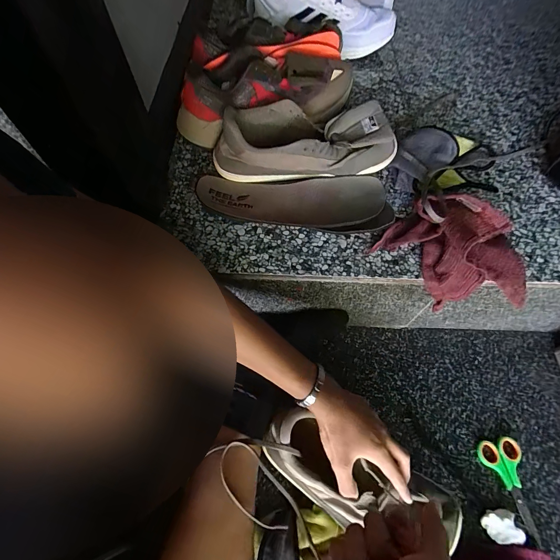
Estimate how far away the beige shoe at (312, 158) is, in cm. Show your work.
Opposite edges: (213, 152), (396, 137)
True size parallel to the image plane: about 27.8 cm
Apparent size = sqrt((396 - 213)^2 + (152 - 137)^2) = 184 px
Focal length: about 320 px
Distance = focal length * true size / apparent size = 320 * 27.8 / 184 = 48.3 cm
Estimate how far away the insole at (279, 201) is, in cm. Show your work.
Opposite edges: (198, 200), (386, 201)
True size parallel to the image plane: about 28.0 cm
Apparent size = sqrt((386 - 198)^2 + (201 - 200)^2) = 188 px
Distance = focal length * true size / apparent size = 320 * 28.0 / 188 = 47.7 cm
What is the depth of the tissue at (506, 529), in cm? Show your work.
Opposite edges: (481, 518), (525, 542)
True size parallel to the image plane: about 7.0 cm
Apparent size = sqrt((525 - 481)^2 + (542 - 518)^2) = 50 px
Distance = focal length * true size / apparent size = 320 * 7.0 / 50 = 44.8 cm
